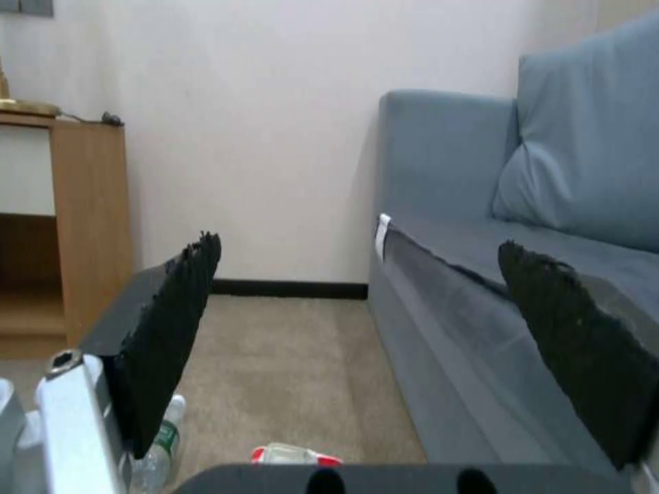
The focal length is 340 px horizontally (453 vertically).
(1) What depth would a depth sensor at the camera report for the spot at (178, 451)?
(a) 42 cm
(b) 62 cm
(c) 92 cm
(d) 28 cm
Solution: b
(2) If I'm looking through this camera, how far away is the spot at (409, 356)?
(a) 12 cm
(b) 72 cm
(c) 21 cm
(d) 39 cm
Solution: b
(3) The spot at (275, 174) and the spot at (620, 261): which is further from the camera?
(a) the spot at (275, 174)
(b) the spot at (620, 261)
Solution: a
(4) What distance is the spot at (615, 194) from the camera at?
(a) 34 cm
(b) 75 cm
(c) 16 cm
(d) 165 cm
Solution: b
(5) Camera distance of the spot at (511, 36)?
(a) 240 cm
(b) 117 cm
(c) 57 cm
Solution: b
